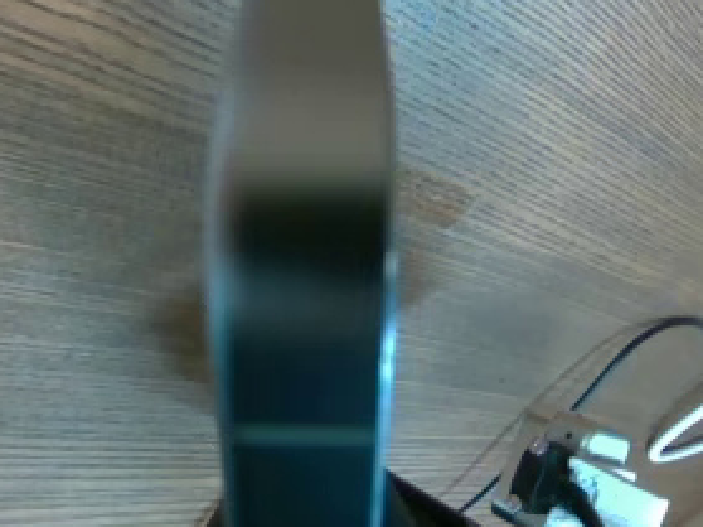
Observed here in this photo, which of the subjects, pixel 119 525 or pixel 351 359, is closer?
pixel 351 359

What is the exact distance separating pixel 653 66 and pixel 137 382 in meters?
0.198

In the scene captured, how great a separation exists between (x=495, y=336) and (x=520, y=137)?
4.79 inches

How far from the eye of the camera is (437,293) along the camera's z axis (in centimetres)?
31.2

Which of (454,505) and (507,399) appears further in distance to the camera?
(454,505)

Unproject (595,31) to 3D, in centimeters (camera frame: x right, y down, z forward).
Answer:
(7.3, -6.9, 24.3)

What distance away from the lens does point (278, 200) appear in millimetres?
45

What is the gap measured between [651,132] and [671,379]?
27.1 cm

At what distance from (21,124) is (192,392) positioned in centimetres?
13.3

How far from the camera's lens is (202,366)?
274 mm

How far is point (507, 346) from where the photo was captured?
374 millimetres

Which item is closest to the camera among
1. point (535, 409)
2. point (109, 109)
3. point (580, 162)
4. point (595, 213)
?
point (109, 109)

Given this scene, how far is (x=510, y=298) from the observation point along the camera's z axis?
34.3 cm

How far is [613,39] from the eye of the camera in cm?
25.0

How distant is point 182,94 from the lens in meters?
0.190

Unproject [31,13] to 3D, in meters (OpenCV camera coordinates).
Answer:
(-0.064, -0.050, 0.158)

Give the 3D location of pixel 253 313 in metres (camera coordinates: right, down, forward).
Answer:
(-0.006, 0.003, 0.047)

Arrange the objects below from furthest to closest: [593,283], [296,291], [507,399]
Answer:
1. [507,399]
2. [593,283]
3. [296,291]

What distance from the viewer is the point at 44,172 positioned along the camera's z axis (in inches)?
7.38

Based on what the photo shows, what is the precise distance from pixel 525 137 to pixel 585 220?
72 mm

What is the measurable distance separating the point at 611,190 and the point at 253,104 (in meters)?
0.287

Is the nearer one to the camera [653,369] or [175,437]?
[175,437]

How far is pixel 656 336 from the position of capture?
1.489 ft
